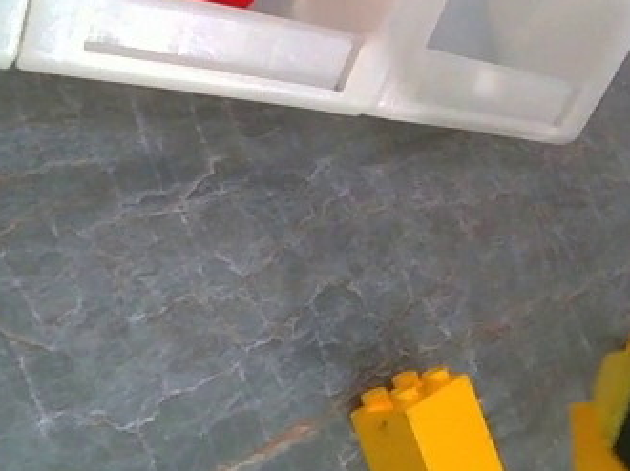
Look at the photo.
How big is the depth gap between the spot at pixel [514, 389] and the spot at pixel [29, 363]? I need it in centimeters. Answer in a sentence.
The distance from the camera to the spot at pixel [514, 389] minus the distance to the spot at pixel [29, 363] comes out to 10.5 centimeters.

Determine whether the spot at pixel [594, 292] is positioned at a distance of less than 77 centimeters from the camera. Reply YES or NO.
YES

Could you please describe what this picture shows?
The picture shows a grey, veined surface with white plastic containers along the top edge, a studded yellow toy brick at the bottom, and a partly visible yellow and black object at the lower right.

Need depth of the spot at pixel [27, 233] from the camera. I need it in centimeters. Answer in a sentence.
The distance between the camera and the spot at pixel [27, 233] comes out to 22.2 centimeters.

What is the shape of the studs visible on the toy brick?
Short and cylindrical.

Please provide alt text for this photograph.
A yellow toy brick with studs lies on a grey marbled surface near white plastic containers.

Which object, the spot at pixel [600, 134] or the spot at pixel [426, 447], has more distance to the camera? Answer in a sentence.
Between the spot at pixel [426, 447] and the spot at pixel [600, 134], the one that lies farther from the camera is the spot at pixel [600, 134].

